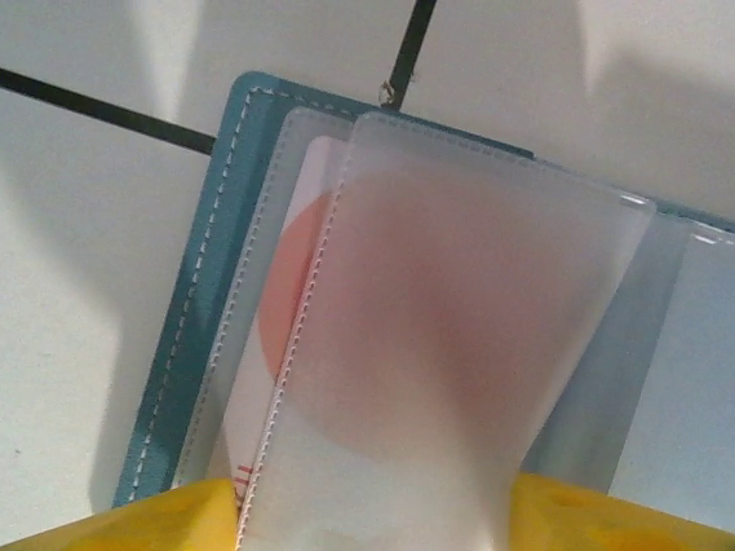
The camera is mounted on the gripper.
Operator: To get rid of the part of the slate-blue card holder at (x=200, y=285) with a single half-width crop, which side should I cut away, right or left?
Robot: left
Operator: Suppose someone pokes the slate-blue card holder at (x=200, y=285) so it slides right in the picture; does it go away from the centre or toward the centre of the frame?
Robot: toward the centre
